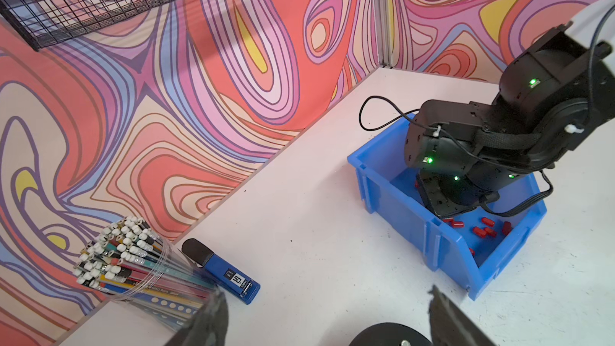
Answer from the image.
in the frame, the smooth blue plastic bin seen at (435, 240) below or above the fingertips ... above
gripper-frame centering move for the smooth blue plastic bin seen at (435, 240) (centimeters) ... 13.9 right, 14.3 down
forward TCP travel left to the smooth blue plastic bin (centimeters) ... 18.5
